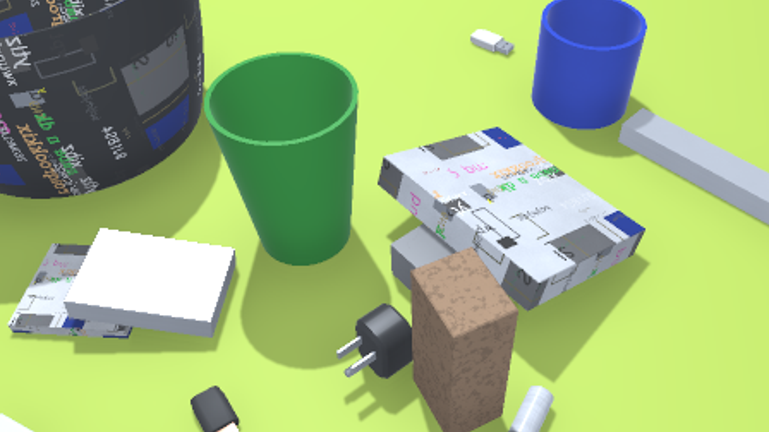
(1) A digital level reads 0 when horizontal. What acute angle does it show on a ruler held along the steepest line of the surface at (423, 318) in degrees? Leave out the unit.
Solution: 90
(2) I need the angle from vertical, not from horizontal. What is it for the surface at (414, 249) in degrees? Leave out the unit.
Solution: 89
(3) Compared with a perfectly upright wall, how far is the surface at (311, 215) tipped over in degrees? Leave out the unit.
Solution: 7
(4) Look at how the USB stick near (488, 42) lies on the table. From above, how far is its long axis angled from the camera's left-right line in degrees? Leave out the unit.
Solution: 38
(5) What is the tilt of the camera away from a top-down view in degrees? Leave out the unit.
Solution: 44
